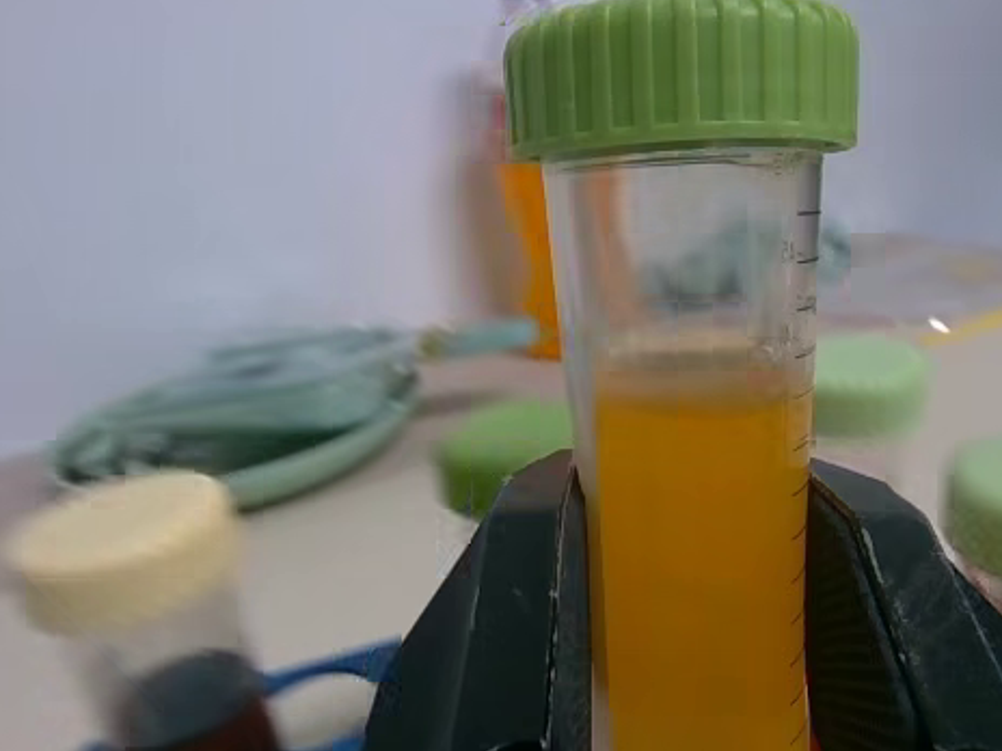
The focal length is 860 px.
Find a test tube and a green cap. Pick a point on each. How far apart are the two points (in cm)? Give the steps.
Test tube: at (679, 115), depth ~ 6.8 cm
Green cap: at (655, 70), depth ~ 6.7 cm
Difference in the image plane ~ 0.4 cm
Depth difference = 6.8 - 6.7 = 0.1 cm
Distance = sqrt(difference in the image plane**2 + depth difference**2) = sqrt(0.4**2 + 0.1**2) = 0.4 cm
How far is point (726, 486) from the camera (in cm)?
7.9
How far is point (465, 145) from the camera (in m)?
0.586
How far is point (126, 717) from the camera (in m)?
0.149
